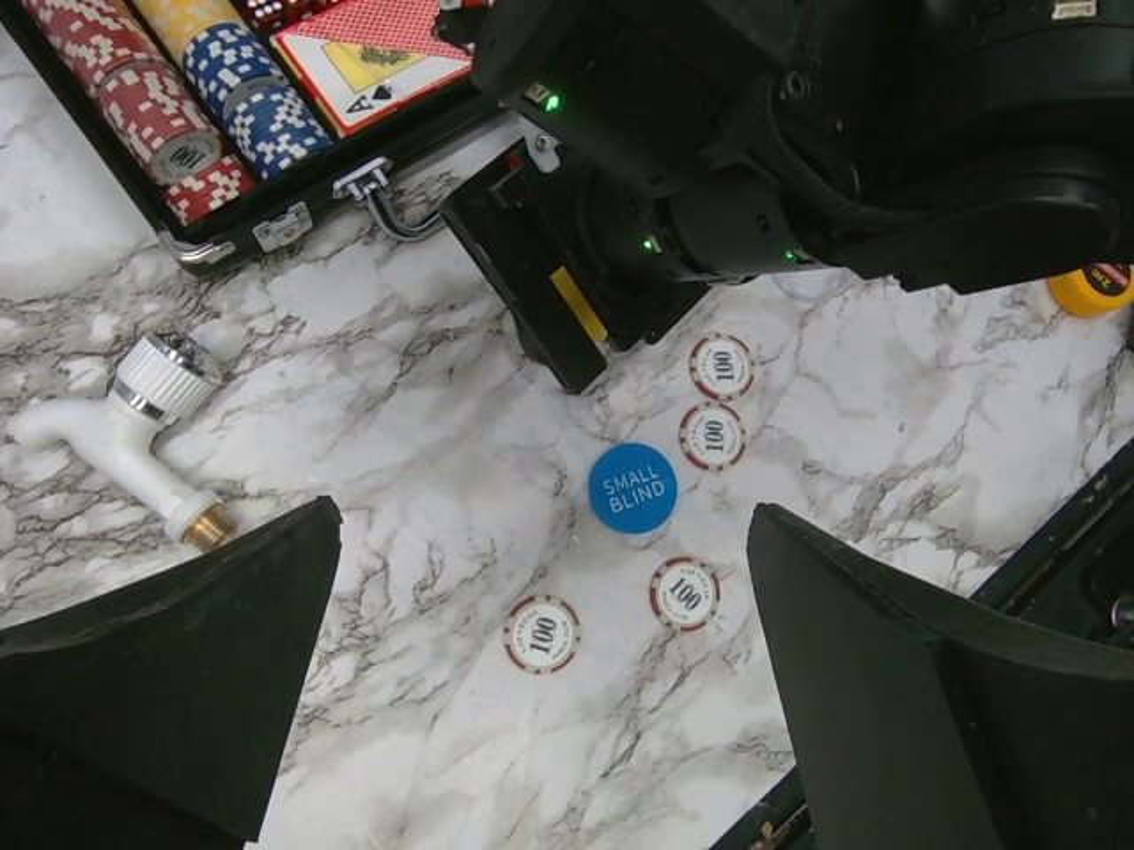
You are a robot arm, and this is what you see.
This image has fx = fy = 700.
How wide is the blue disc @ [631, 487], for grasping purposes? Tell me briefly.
The blue disc @ [631, 487] measures 5 cm across.
